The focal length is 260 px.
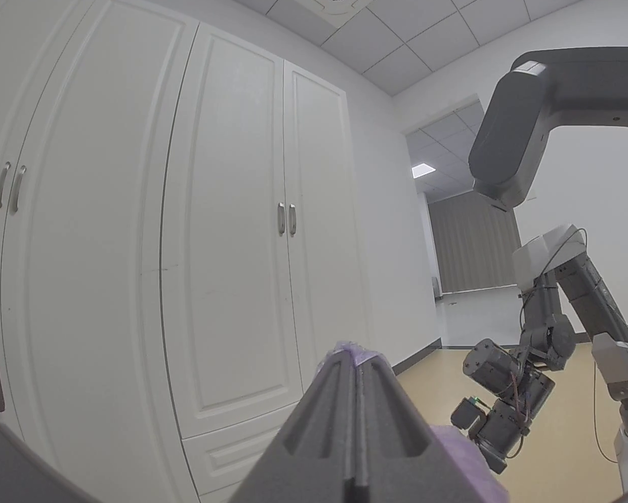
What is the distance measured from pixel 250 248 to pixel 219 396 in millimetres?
434

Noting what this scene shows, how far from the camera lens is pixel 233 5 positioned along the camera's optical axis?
1.472 metres

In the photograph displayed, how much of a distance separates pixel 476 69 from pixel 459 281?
473.0 cm

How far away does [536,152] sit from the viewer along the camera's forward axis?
0.145 metres

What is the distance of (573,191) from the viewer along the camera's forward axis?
139.7 cm

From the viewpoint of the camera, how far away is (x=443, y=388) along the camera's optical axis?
1555 mm

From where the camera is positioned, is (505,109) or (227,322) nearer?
(505,109)

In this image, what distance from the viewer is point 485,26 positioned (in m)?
1.553

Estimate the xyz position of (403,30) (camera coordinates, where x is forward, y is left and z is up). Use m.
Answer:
(1.775, -0.749, 1.985)

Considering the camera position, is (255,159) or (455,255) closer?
(255,159)

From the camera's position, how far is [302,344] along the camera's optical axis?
86.4 cm

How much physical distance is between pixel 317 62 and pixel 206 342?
2345 millimetres

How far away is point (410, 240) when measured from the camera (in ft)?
8.036

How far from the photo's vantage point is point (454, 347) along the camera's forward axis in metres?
2.352

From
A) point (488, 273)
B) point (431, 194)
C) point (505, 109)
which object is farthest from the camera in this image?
point (431, 194)

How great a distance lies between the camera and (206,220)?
724mm

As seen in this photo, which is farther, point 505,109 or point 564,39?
point 564,39

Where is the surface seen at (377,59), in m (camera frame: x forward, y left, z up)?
(2.165, -0.590, 1.932)

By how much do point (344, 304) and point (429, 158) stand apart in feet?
14.738

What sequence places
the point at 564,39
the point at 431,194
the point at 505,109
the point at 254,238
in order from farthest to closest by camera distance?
the point at 431,194 > the point at 564,39 > the point at 254,238 > the point at 505,109

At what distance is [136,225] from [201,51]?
0.645m

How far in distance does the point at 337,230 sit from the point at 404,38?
2.176m

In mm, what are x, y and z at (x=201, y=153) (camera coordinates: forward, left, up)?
(733, 346, 284)
